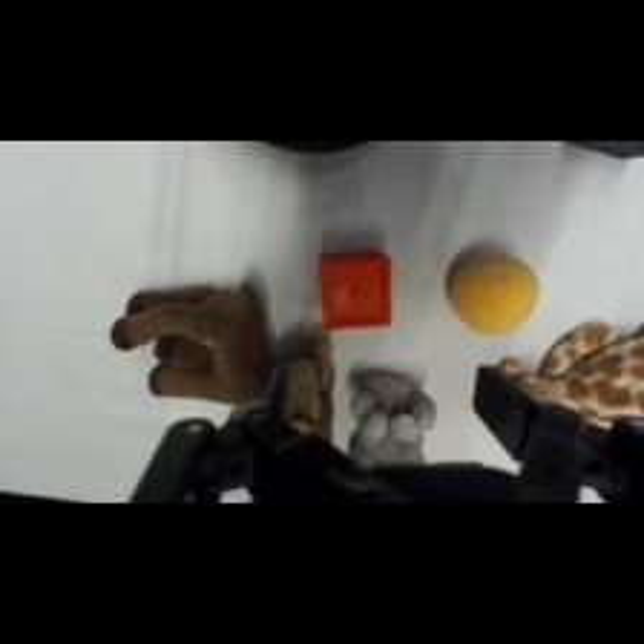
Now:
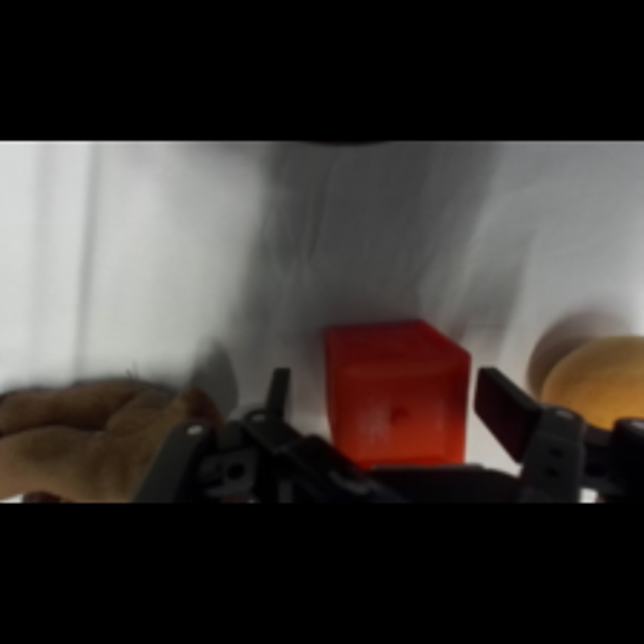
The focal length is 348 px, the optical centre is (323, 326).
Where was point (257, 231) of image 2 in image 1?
[280, 197]
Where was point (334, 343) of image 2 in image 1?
[322, 259]
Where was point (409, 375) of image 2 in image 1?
[357, 269]
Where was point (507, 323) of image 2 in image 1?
[427, 252]
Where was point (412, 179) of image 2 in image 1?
[367, 167]
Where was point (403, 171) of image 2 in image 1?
[362, 162]
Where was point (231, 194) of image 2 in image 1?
[266, 176]
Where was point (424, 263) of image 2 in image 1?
[375, 215]
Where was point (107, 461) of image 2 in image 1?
[205, 318]
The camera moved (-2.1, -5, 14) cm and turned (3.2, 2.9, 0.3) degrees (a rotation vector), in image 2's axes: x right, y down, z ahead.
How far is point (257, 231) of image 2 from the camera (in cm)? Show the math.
Match in image 1: (280, 197)
Lens distortion: small
With the camera's turn undone = (280, 197) rotated by (-3.2, -2.9, -0.3) degrees = (262, 218)
Parallax in y = 218 - 231 = -13 px
Pixels from centre = 218 - 326 = -108 px
Depth = (focal length * move down - pixels from centre * move ahead) / parallax = (348 * (-5) - (-108) * 14) / (-13) = (-1740 - (-1512)) / (-13) = -228 / (-13) = 17.5 cm
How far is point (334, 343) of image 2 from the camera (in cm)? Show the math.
Match in image 1: (322, 259)
Lens distortion: small
With the camera's turn undone = (322, 259) rotated by (-3.2, -2.9, -0.3) degrees = (304, 279)
Parallax in y = 279 - 343 = -64 px
Pixels from centre = 279 - 326 = -47 px
Depth = (focal length * move down - pixels from centre * move ahead) / parallax = (348 * (-5) - (-47) * 14) / (-64) = (-1740 - (-658)) / (-64) = -1082 / (-64) = 16.9 cm
